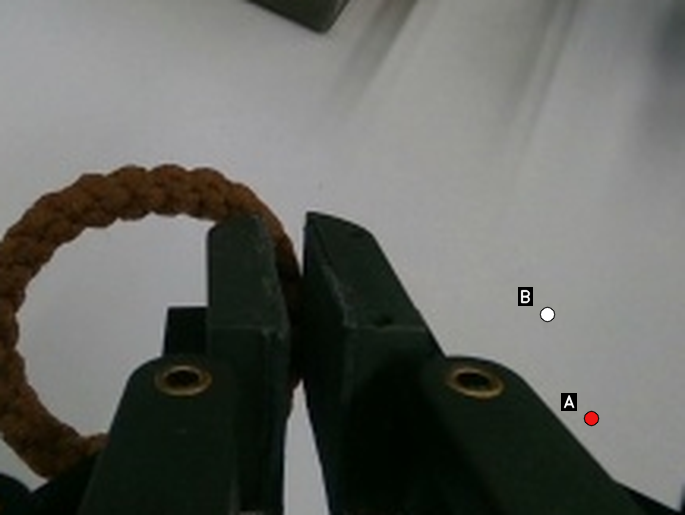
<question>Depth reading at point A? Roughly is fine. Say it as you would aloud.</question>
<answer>twenty-five centimetres</answer>
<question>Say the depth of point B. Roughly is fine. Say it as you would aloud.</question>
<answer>twenty-seven centimetres</answer>
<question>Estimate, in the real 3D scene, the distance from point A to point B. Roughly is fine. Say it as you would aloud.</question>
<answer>four centimetres</answer>
